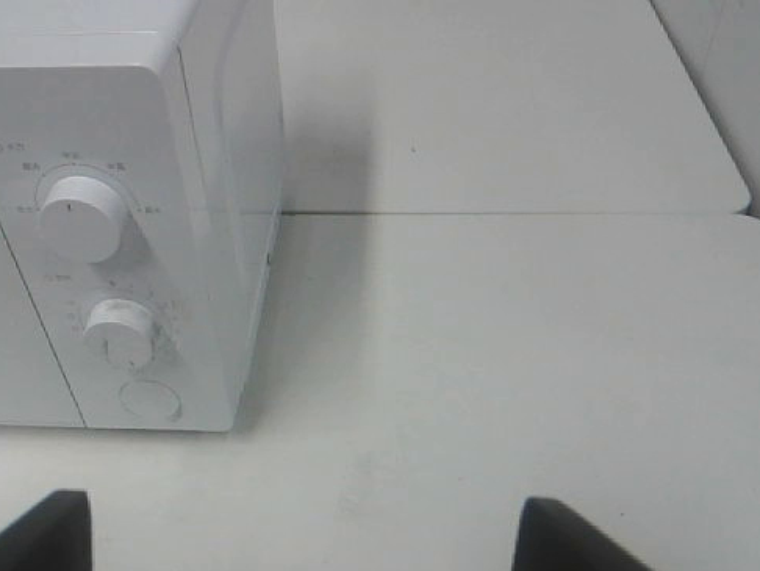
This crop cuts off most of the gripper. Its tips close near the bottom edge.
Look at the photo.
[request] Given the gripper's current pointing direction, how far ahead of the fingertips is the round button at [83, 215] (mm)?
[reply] 234 mm
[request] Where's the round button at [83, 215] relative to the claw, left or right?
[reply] left
